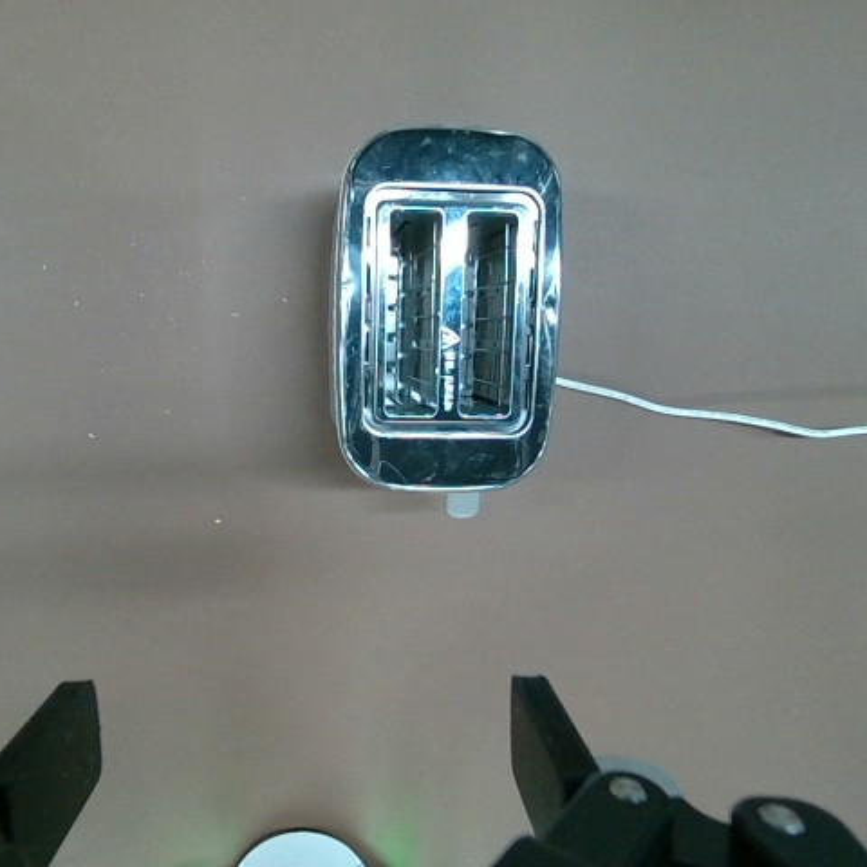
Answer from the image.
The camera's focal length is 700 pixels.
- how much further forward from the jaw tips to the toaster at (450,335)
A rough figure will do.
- 33 cm
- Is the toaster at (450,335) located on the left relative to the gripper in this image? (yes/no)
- no
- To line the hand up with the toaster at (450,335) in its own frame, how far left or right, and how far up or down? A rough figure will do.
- 8 cm to the right and 9 cm up
